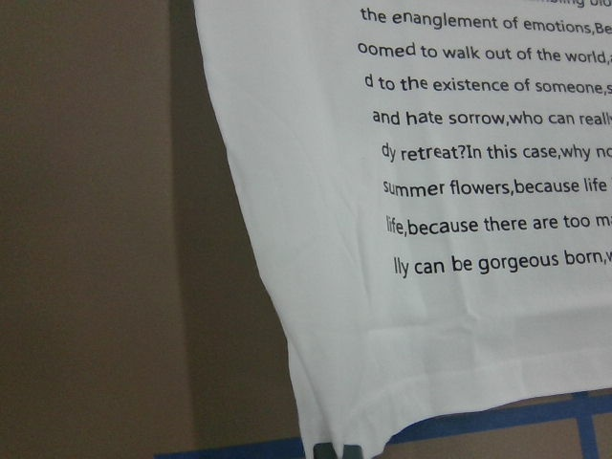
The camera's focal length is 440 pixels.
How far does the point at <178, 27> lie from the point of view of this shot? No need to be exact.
263 millimetres or so.
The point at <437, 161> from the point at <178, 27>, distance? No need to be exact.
Estimated: 171 millimetres.
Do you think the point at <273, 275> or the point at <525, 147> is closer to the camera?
That's the point at <273, 275>.
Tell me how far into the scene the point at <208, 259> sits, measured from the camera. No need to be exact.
Roughly 239 millimetres from the viewpoint.
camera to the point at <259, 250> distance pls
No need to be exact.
Close to 220 millimetres.
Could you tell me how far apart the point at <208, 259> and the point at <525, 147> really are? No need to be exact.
roughly 191 millimetres
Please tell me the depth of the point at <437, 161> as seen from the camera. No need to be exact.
The point at <437, 161> sits about 251 millimetres away.
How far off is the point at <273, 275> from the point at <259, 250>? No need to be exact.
My estimate is 15 millimetres.
